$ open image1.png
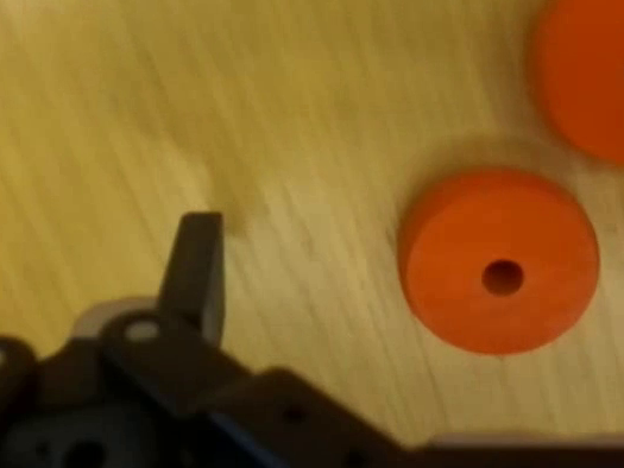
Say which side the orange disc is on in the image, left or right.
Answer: right
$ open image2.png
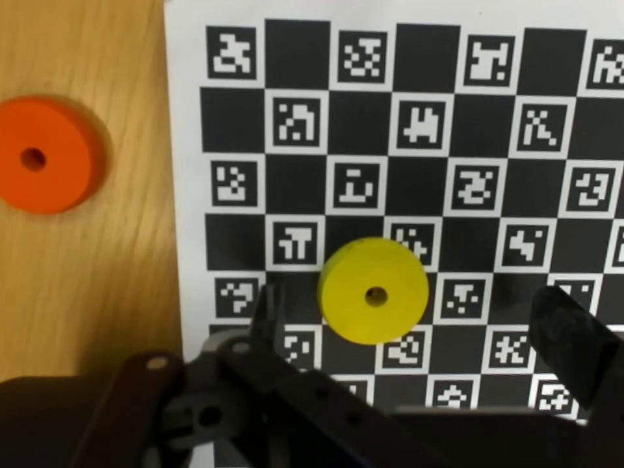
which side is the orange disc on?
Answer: left
